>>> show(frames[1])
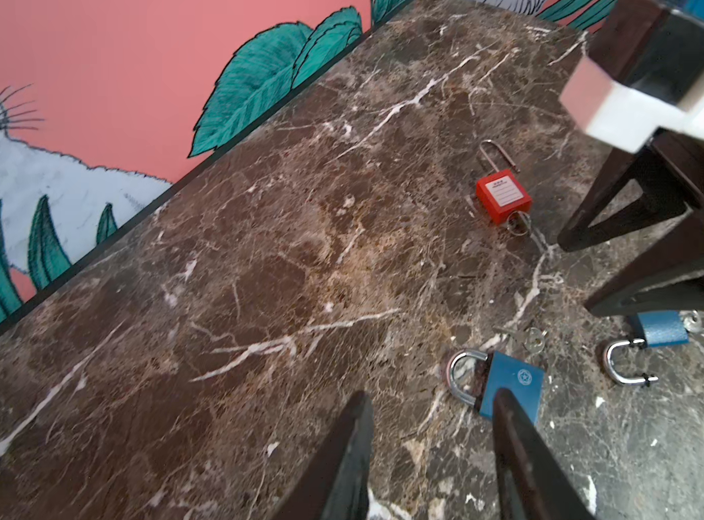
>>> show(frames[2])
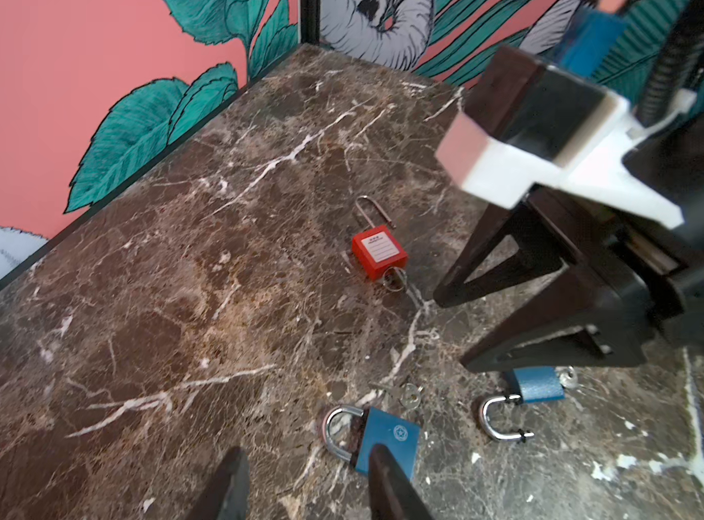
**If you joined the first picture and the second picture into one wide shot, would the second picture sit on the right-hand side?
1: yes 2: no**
1

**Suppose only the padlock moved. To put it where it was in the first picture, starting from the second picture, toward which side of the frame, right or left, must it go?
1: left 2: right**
2

